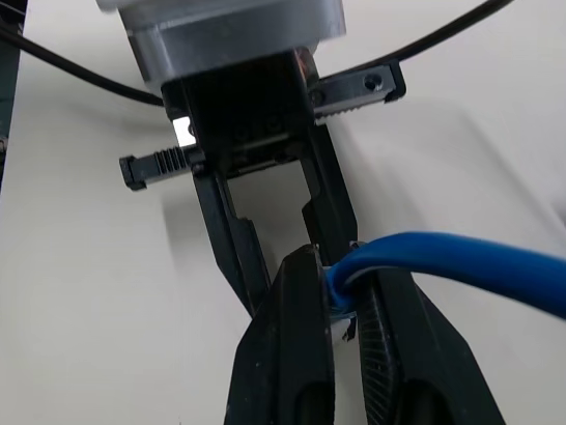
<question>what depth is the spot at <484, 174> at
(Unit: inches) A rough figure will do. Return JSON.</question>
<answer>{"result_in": 8}</answer>
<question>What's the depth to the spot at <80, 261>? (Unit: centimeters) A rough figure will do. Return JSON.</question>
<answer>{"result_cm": 18}</answer>
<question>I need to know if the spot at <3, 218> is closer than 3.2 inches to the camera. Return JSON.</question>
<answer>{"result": false}</answer>
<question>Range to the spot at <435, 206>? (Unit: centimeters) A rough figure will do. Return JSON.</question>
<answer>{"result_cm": 19}</answer>
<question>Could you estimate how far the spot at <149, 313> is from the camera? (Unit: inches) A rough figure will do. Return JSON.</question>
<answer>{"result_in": 6}</answer>
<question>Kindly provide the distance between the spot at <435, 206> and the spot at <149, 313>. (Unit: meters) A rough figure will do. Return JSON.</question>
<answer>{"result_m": 0.13}</answer>
